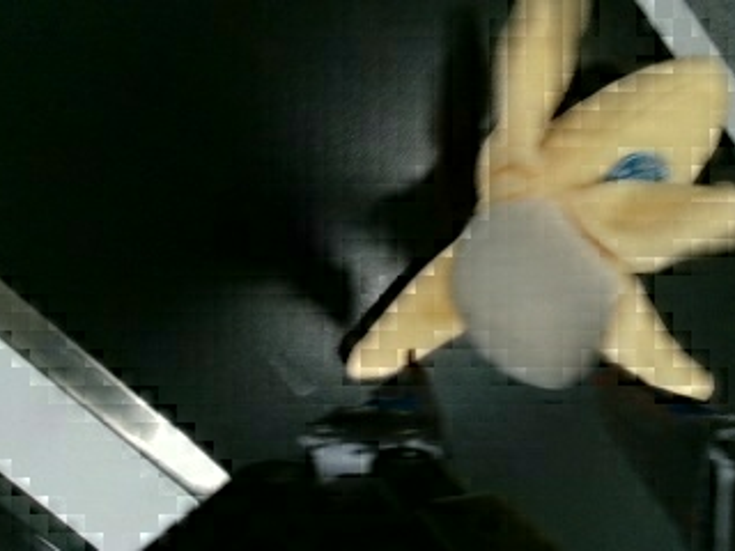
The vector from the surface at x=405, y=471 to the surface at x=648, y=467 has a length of 2.7 inches.
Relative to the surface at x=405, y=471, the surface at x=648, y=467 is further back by 1.6 inches.
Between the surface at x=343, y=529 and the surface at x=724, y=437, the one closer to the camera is the surface at x=343, y=529.
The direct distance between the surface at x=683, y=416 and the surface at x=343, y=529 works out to 2.8 inches.
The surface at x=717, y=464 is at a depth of 4.7 inches.
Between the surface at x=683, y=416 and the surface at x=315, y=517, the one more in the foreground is the surface at x=315, y=517.
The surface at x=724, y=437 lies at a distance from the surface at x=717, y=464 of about 0.3 inches.
